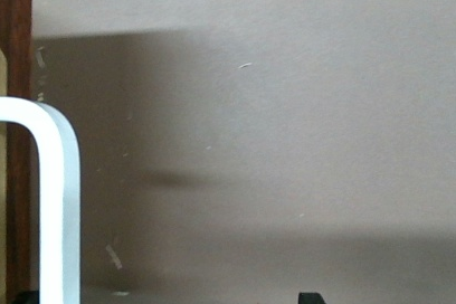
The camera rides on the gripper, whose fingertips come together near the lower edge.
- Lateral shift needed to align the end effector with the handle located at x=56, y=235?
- Roughly 3.3 cm to the left for the handle located at x=56, y=235.
